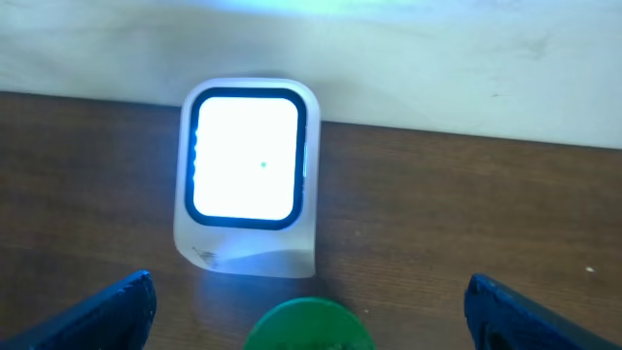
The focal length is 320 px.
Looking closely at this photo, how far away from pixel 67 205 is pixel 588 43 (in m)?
0.401

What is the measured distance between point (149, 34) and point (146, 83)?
6.7cm

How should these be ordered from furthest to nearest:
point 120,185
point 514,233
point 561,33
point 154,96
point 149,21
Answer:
point 154,96
point 120,185
point 514,233
point 149,21
point 561,33

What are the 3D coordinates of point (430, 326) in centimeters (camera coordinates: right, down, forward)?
(8.6, 10.7, 22.1)

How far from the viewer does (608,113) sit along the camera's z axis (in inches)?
8.98

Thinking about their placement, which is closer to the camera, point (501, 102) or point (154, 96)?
point (501, 102)

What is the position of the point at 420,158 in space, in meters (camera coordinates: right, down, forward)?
(0.096, -0.013, 0.270)

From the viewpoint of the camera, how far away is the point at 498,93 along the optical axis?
229 mm

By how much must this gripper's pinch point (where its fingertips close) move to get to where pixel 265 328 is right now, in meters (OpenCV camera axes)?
(-0.020, 0.038, 0.054)

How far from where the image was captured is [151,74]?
27.4cm

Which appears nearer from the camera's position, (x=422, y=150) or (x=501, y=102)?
(x=501, y=102)

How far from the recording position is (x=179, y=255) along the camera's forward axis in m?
0.253

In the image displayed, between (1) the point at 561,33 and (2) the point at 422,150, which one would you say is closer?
(1) the point at 561,33

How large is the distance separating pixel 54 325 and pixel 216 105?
153 millimetres

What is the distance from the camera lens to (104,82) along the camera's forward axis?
0.295 m

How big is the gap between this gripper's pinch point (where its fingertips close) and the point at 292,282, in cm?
15.2

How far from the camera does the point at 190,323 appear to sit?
0.232 meters

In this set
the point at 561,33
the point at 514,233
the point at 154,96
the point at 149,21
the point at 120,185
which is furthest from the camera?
the point at 154,96

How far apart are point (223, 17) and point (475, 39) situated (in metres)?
0.160

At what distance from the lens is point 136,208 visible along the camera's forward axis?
0.890 feet

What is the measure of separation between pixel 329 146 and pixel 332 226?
0.236 feet

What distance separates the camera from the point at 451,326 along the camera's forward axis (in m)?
0.219

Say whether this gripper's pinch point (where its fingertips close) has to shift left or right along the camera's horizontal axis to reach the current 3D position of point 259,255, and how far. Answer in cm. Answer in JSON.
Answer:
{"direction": "left", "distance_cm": 3.0}

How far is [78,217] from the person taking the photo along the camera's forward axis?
0.893 ft

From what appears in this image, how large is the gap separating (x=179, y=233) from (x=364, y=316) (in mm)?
141

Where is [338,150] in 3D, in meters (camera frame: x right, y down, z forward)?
(0.027, -0.021, 0.279)

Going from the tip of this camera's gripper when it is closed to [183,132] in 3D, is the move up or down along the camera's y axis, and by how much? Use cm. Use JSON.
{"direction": "up", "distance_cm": 6.1}
